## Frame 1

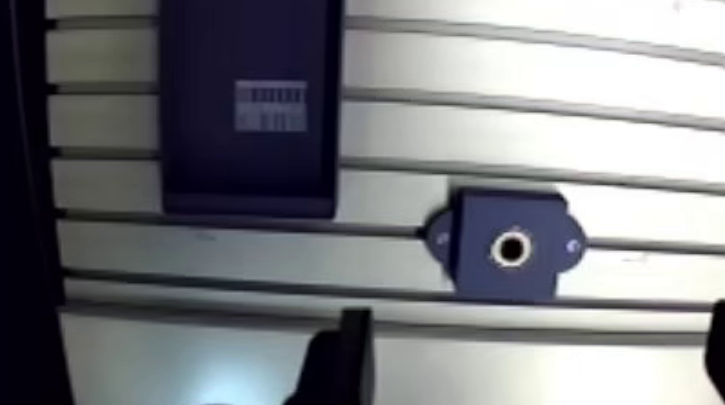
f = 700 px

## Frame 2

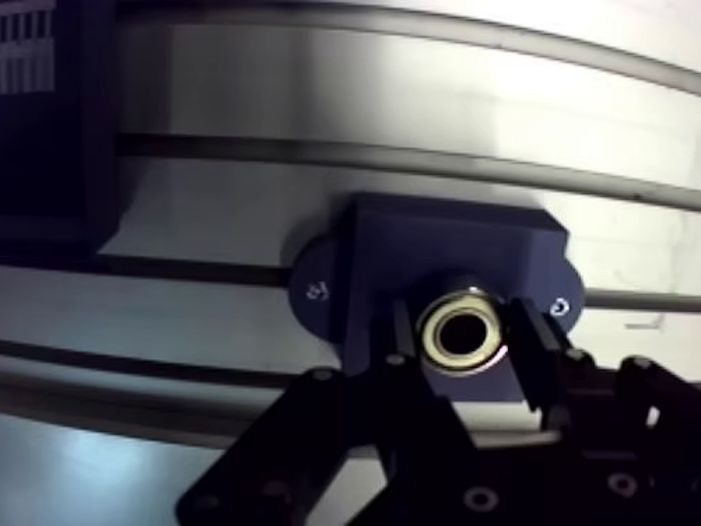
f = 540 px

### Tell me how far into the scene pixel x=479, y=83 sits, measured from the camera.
17.9 cm

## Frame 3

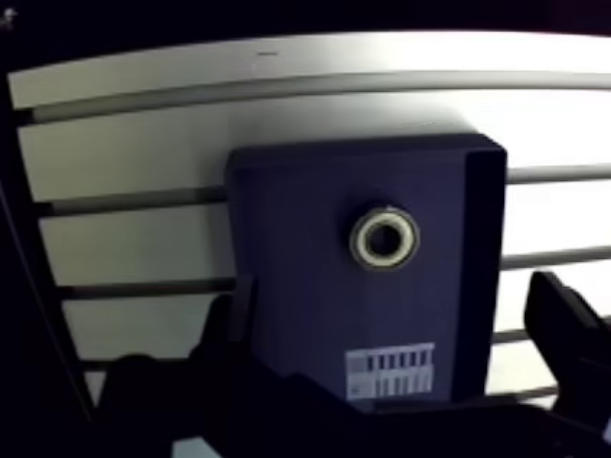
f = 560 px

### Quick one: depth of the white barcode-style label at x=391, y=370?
30.4 cm

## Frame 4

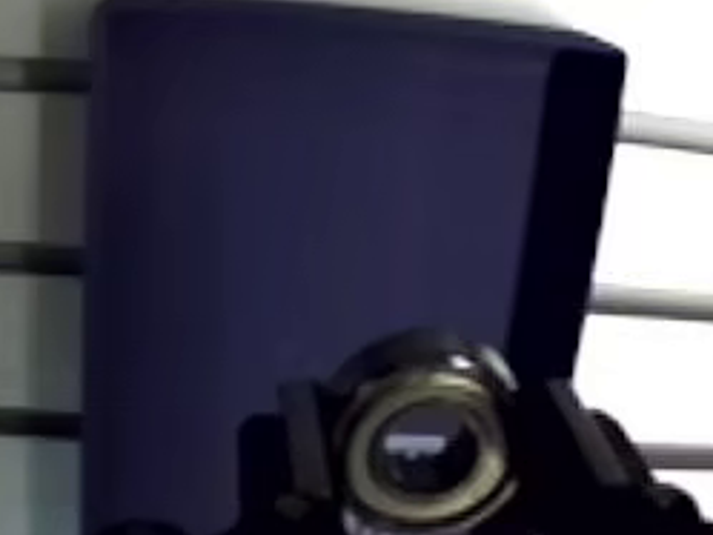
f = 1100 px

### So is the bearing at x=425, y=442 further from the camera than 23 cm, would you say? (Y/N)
N

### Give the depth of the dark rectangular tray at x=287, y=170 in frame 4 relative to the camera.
27.8 cm

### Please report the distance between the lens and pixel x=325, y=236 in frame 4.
28.5 cm

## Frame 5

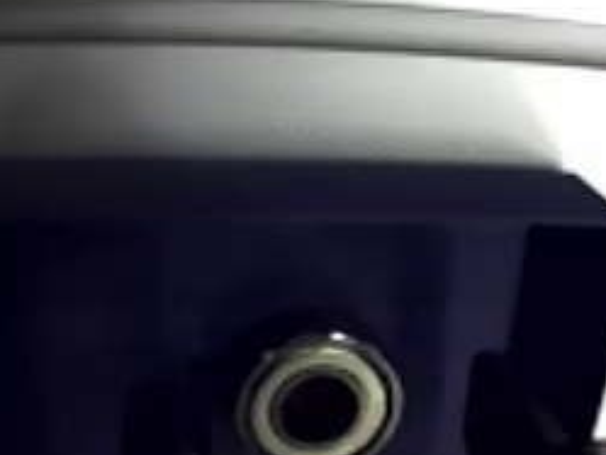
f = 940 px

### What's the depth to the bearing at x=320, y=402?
18.6 cm

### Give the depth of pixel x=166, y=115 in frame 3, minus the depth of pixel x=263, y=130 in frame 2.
6.7 cm

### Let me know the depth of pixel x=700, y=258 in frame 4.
30.8 cm

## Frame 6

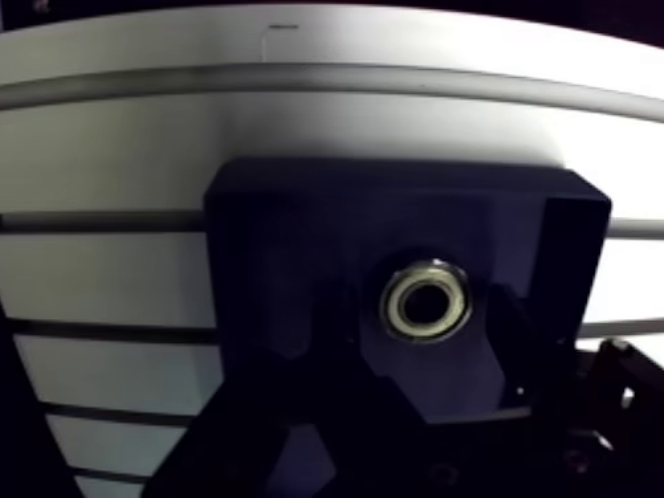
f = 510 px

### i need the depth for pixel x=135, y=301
19.0 cm

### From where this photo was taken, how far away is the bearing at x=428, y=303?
17.7 cm

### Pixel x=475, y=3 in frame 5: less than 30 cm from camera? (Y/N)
Y

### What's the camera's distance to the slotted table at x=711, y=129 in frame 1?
48.1 cm

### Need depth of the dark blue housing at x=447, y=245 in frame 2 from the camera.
17.8 cm

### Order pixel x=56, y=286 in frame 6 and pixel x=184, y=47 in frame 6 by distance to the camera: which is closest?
pixel x=184, y=47 in frame 6

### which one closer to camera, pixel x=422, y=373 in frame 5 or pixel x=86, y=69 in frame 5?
pixel x=86, y=69 in frame 5

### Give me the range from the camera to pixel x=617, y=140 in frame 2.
18.7 cm

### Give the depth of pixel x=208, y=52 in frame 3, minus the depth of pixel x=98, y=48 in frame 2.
8.9 cm

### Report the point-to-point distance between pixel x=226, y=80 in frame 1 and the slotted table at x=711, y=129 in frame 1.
36.1 cm

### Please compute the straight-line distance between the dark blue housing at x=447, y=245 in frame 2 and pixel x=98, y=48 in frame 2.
13.5 cm

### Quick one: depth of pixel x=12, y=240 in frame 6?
17.6 cm

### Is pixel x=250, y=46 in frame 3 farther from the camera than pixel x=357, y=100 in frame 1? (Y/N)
N

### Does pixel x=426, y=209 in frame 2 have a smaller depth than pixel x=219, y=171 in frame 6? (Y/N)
N

